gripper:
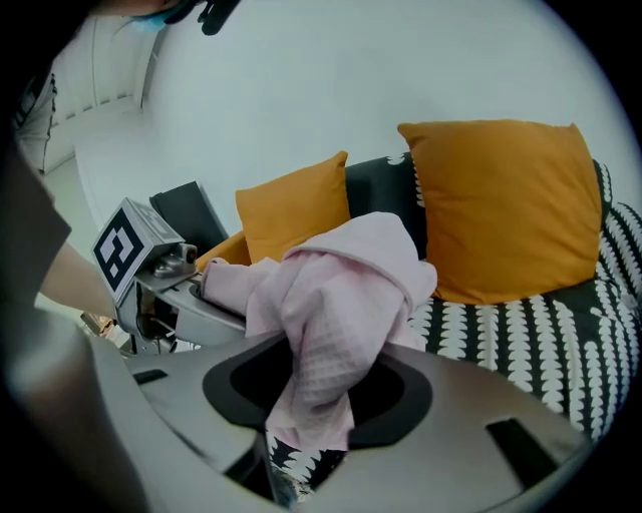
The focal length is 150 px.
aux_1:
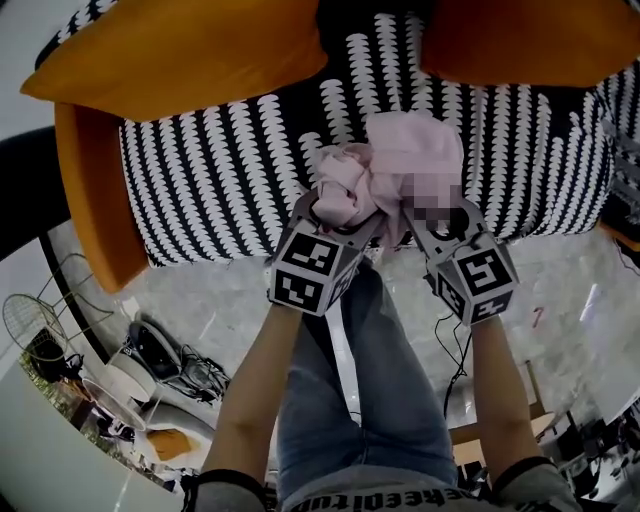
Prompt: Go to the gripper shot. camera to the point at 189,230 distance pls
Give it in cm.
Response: 103.8 centimetres.

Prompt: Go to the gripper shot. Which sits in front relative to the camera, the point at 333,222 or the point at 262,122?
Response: The point at 333,222.

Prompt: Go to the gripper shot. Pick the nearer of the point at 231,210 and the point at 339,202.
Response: The point at 339,202.

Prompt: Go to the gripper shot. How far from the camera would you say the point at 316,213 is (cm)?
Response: 36.3 centimetres.

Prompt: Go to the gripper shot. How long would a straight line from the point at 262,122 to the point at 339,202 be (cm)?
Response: 62.1 centimetres.

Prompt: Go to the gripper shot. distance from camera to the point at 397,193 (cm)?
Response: 35.5 centimetres.

